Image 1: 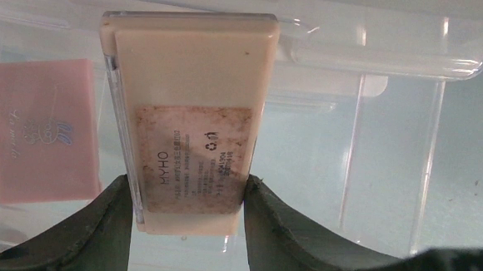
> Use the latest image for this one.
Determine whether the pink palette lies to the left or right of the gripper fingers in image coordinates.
left
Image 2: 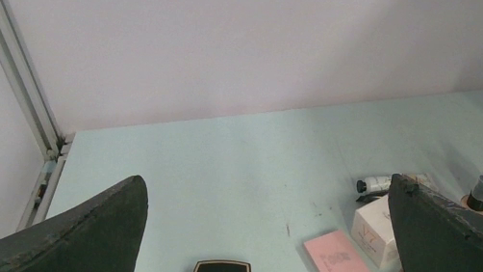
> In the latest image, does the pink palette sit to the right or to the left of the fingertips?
right
